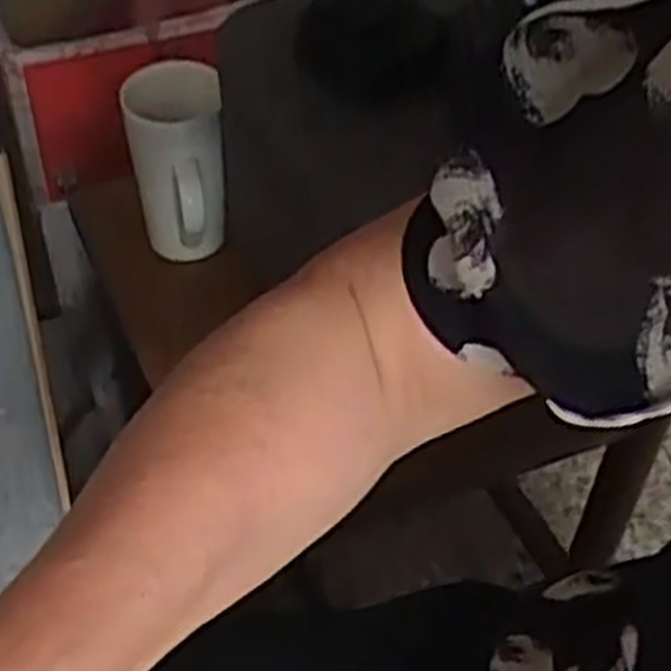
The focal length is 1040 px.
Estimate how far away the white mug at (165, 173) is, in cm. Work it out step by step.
Opposite edges: (165, 60), (188, 262)
Physical span ≈ 17.1 cm
Apparent span = √((188 − 165)² + (262 − 60)²) = 203 px
Distance = focal length × physical span ÷ apparent span = 1040 × 17.1 ÷ 203 = 87.6 cm
